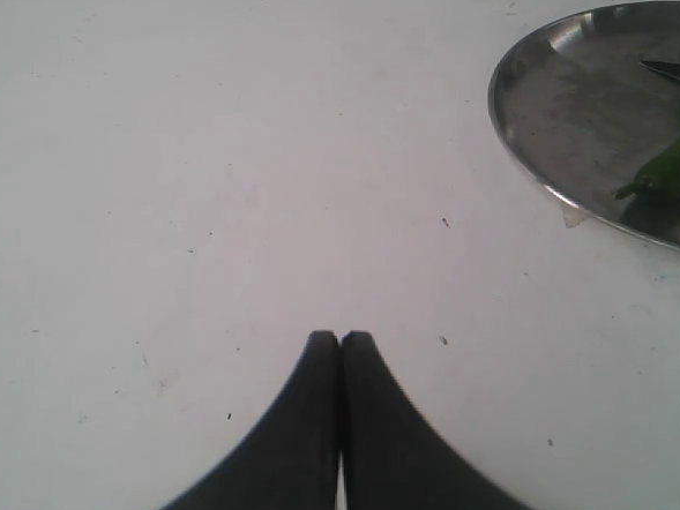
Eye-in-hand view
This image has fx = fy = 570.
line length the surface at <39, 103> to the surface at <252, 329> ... 292 mm
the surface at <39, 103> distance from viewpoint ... 425 mm
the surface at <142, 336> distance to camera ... 260 mm
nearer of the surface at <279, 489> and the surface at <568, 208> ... the surface at <279, 489>
